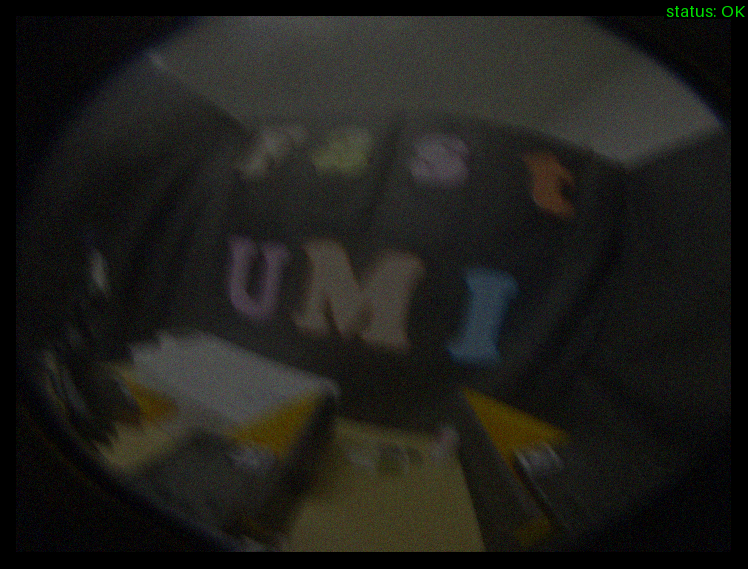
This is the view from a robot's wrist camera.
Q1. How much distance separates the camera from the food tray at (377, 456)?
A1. about 56.3 centimeters

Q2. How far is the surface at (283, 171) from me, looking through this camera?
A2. about 85.1 centimeters

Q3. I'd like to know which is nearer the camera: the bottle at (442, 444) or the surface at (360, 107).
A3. the bottle at (442, 444)

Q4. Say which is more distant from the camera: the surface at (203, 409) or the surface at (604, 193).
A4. the surface at (604, 193)

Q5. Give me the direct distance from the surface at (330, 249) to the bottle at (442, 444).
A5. about 74.4 centimeters

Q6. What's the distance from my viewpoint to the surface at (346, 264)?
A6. about 77.3 centimeters

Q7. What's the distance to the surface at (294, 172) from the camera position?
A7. about 84.0 centimeters

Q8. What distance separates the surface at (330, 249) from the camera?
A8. about 78.5 centimeters

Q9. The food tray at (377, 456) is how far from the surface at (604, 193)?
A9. about 125.6 centimeters

